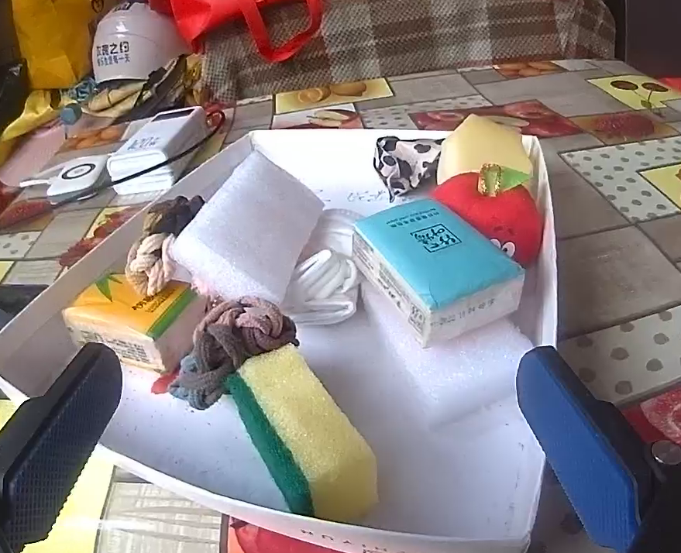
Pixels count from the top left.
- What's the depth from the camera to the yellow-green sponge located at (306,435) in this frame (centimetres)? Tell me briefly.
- About 14.5 cm from the camera.
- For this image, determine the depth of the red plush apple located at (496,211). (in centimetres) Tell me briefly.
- Roughly 24.2 cm.
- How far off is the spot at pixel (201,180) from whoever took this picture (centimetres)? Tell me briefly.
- Around 35.5 cm.
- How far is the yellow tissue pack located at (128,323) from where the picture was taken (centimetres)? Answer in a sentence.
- I'd say 21.9 cm.
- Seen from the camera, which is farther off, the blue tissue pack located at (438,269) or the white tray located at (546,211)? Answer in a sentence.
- The white tray lies farther out.
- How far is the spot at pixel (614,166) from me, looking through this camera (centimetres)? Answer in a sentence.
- Its depth is about 36.0 cm.
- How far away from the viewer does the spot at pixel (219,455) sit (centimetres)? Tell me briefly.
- 18.9 cm.
